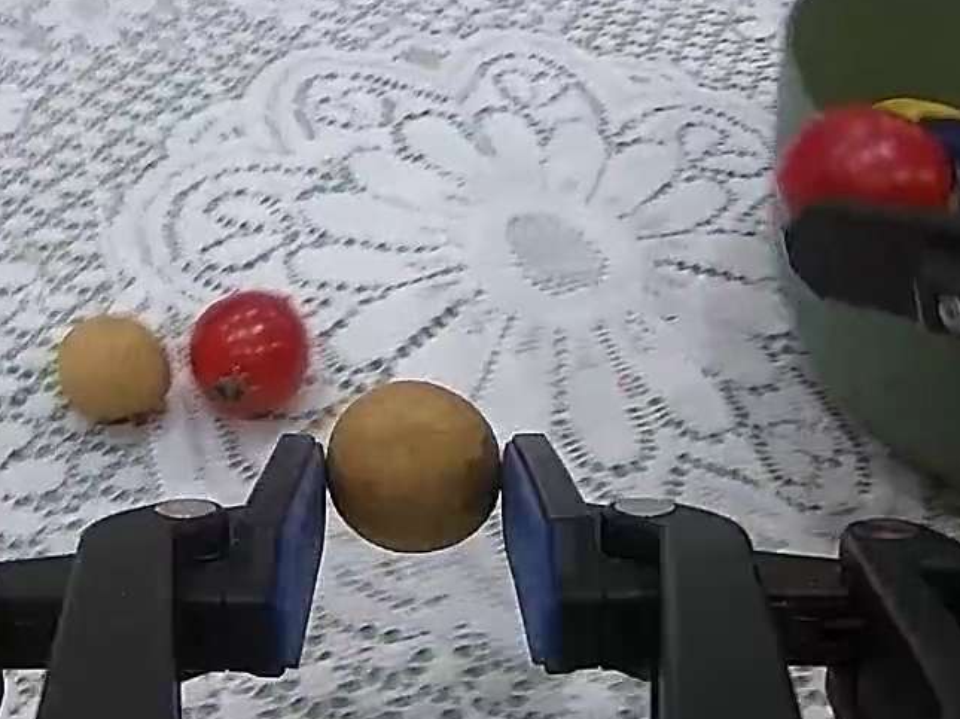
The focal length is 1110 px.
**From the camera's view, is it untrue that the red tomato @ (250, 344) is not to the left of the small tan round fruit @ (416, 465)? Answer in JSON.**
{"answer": "yes"}

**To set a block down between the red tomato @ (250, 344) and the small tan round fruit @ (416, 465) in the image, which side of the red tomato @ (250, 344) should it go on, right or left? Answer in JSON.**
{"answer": "right"}

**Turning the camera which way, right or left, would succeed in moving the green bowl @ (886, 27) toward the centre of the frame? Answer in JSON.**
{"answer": "right"}

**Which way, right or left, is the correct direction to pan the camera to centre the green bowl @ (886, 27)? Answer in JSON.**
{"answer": "right"}

